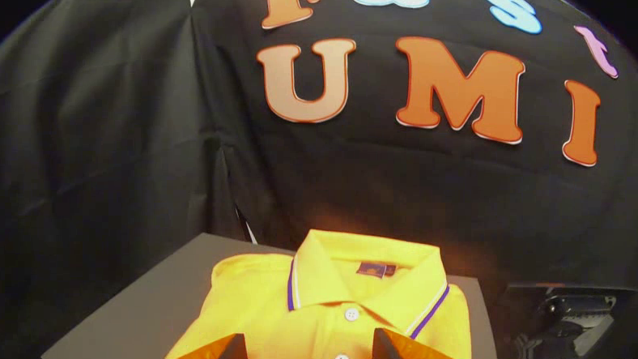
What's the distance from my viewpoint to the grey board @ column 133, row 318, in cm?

It's about 19.9 centimetres away.

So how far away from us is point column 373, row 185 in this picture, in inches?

Estimated at 30.8 inches.

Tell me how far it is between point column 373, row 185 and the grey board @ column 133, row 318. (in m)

roughly 0.714 metres

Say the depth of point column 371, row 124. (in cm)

The depth is 73.0 centimetres.

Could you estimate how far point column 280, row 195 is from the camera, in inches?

Close to 36.2 inches.

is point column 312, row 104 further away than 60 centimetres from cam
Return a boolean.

true

